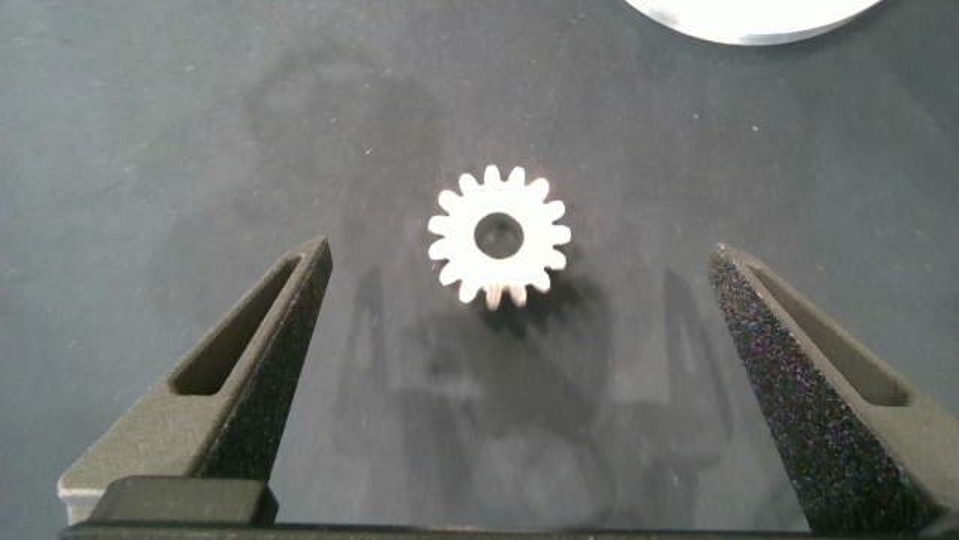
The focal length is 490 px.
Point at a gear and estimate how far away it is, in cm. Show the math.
Position in the image: (504, 203)
Opposite edges: (499, 173), (499, 302)
Apparent size = 302 - 173 = 129 px
Actual size ≈ 3.8 cm
Depth = focal length * actual size / apparent size = 490 * 3.8 / 129 = 14.4 cm
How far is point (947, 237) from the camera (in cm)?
16.9
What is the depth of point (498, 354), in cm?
16.8
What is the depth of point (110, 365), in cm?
16.9
